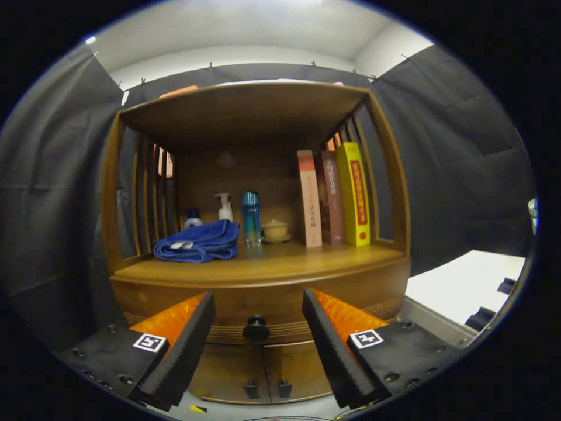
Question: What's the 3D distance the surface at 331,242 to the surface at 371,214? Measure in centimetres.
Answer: The surface at 371,214 lies at a distance from the surface at 331,242 of about 13.6 centimeters.

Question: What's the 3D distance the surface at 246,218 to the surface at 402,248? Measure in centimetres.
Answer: The surface at 402,248 lies at a distance from the surface at 246,218 of about 44.7 centimeters.

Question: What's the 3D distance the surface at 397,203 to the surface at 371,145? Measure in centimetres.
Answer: The surface at 371,145 lies at a distance from the surface at 397,203 of about 82.1 centimeters.

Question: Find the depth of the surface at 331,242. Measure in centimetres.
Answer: The camera depth at the surface at 331,242 is 49.1 centimeters.

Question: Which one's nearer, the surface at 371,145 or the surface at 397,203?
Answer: Depth-wise, of the surface at 371,145 and the surface at 397,203, the nearer is the surface at 397,203.

